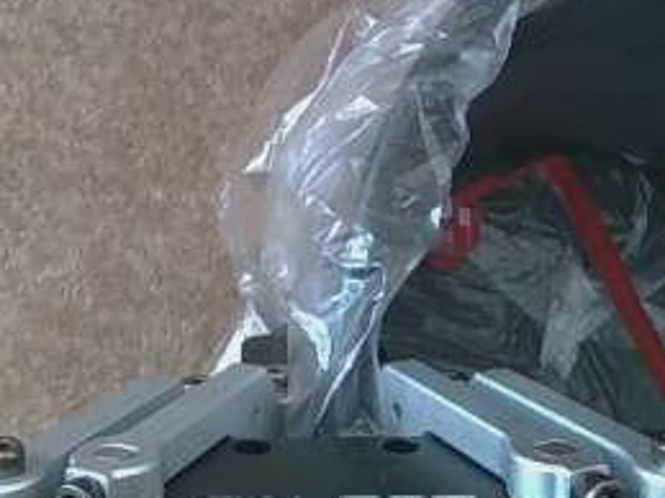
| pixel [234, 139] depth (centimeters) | 47.6 |
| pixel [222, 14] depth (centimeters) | 48.7 |
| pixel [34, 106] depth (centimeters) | 45.4 |
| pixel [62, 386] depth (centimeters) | 43.3 |
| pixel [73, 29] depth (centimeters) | 46.7 |
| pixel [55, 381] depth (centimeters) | 43.3 |
